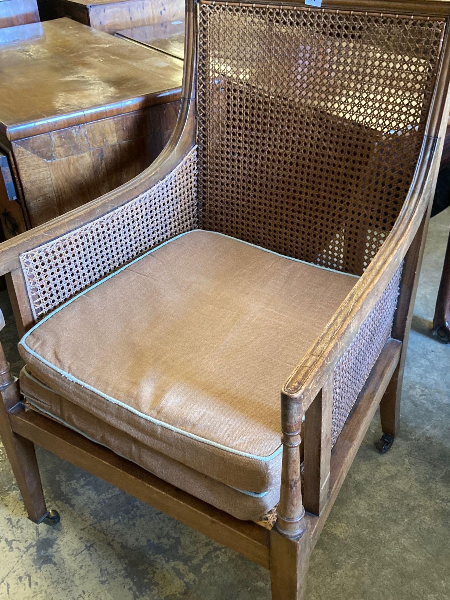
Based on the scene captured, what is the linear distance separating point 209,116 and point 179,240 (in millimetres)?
282

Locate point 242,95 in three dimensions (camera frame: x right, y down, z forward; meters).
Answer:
(0.04, -0.44, 1.28)

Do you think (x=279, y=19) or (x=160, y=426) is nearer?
(x=160, y=426)

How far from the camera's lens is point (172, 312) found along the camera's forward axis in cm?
111

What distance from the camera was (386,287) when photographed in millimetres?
1025

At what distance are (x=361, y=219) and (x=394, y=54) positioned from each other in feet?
1.02

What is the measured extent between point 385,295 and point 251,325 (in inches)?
9.8

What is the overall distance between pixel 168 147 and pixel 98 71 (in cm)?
41

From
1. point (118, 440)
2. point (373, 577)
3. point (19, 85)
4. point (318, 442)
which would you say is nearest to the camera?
point (318, 442)

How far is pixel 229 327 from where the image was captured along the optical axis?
107 centimetres

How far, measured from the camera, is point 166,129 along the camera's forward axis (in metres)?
1.49

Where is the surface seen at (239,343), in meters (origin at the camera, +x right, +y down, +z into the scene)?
(0.03, 0.08, 1.03)

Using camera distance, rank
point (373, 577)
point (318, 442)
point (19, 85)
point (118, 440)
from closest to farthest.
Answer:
point (318, 442) < point (118, 440) < point (373, 577) < point (19, 85)

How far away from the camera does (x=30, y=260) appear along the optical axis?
1.07 m

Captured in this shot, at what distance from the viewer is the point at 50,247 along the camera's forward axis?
110 cm

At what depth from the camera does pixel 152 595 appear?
1.18m

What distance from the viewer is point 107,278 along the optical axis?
4.00 ft

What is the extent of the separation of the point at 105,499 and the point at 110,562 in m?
0.17

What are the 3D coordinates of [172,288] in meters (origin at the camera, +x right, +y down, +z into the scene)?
(-0.11, -0.02, 1.18)

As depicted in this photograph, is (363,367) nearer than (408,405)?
Yes

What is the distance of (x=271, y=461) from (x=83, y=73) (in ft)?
3.83

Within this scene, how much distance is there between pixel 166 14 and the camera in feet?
6.88
